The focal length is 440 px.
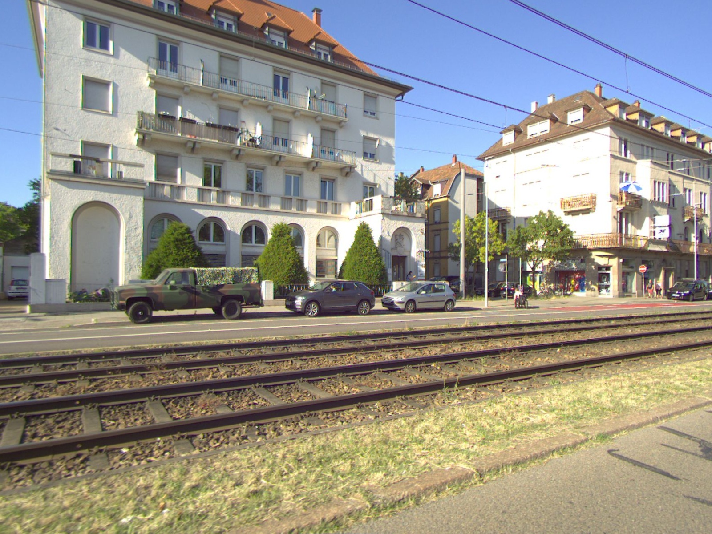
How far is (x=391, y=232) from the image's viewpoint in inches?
1203

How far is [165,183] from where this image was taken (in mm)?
25592

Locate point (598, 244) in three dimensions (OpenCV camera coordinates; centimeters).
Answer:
(2229, -201, 4111)

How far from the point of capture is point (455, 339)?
405 inches

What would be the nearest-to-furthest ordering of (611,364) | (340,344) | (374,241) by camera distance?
(611,364)
(340,344)
(374,241)

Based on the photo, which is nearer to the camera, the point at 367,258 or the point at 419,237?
the point at 367,258

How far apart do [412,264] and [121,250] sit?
60.3ft

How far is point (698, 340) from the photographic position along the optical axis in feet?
34.6

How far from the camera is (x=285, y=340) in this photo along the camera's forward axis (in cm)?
962

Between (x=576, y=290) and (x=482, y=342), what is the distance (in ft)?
127

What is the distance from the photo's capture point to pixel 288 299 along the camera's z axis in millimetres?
19063

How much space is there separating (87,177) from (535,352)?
800 inches

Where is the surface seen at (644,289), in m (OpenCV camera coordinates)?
(27.73, 2.03, 43.24)

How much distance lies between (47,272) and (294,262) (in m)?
11.6

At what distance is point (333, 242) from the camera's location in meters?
32.3

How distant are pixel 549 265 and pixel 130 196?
39503 millimetres

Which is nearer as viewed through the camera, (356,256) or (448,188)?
(356,256)

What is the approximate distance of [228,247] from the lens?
2760cm

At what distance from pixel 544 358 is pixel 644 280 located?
4276 centimetres

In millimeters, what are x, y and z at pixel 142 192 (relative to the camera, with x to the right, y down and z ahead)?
(-12300, -4132, 24822)

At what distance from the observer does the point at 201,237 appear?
27072 millimetres

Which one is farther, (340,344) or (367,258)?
(367,258)

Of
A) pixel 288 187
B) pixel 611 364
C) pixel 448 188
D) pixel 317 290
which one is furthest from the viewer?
pixel 448 188
